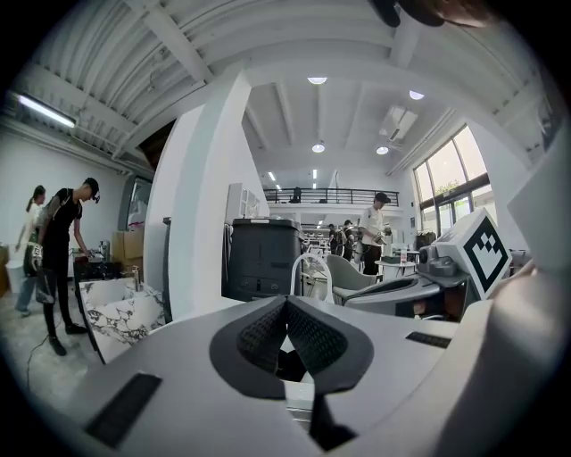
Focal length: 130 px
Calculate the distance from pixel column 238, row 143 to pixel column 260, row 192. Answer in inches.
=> The vector from pixel column 238, row 143 to pixel column 260, row 192 has a length of 59.5 in.
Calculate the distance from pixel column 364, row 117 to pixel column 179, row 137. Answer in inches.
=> The vector from pixel column 364, row 117 to pixel column 179, row 137 has a length of 231.1 in.
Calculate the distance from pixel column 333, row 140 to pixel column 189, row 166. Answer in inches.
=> The vector from pixel column 333, row 140 to pixel column 189, row 166 has a length of 258.9 in.
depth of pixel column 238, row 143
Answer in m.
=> Pixel column 238, row 143 appears at a camera distance of 2.480 m.
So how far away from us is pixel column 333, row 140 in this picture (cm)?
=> Looking through the camera, pixel column 333, row 140 is about 529.2 cm away.
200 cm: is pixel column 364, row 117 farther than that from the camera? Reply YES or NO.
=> YES.
